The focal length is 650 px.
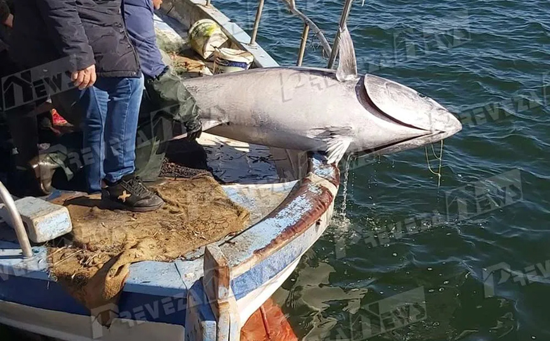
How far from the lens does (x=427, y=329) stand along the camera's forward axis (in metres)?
5.39

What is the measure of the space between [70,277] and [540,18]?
419 inches

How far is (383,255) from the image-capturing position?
6.23 metres

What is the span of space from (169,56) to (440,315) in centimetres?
384

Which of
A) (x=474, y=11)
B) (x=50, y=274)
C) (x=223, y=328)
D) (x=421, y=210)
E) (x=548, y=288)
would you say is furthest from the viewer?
(x=474, y=11)

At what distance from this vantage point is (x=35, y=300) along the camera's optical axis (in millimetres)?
3590

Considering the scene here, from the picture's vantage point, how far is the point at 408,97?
5141 mm

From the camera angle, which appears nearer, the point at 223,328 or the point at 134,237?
the point at 223,328

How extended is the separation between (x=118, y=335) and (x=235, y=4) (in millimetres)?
10522

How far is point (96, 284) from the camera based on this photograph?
339 centimetres

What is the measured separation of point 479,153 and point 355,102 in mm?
3518

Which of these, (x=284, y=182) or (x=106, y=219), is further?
(x=284, y=182)

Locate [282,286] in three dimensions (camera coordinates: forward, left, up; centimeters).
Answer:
(581, -6, -104)

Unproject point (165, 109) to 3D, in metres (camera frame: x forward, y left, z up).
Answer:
(4.49, 0.75, 0.42)

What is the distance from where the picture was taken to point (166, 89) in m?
4.43

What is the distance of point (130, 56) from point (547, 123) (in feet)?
20.9

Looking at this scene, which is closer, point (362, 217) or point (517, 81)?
point (362, 217)

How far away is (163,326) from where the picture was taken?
3494 mm

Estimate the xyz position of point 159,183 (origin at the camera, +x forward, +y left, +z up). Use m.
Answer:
(4.55, 0.80, -0.09)

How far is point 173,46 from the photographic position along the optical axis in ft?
24.0

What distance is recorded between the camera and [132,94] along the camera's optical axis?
155 inches

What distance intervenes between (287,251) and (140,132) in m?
1.48

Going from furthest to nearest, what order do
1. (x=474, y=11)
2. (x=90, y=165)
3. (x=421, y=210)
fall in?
(x=474, y=11) → (x=421, y=210) → (x=90, y=165)
